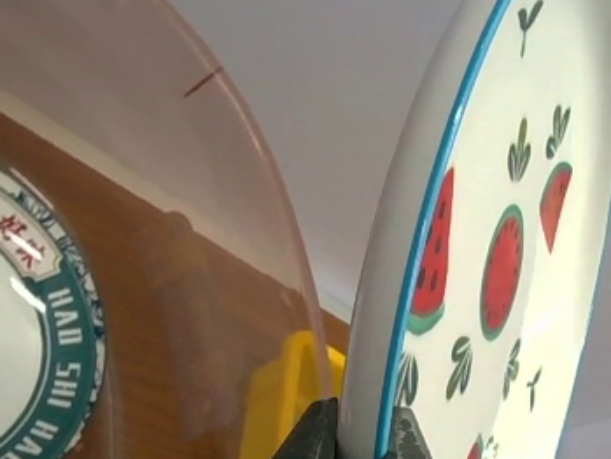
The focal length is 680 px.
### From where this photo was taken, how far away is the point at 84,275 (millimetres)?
~448 millimetres

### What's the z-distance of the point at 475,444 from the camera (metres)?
~0.209 metres

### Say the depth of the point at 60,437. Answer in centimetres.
~39.2 centimetres

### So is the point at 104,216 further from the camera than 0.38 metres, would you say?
Yes

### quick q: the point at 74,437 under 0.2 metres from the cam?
No

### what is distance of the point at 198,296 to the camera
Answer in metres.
~0.436 metres

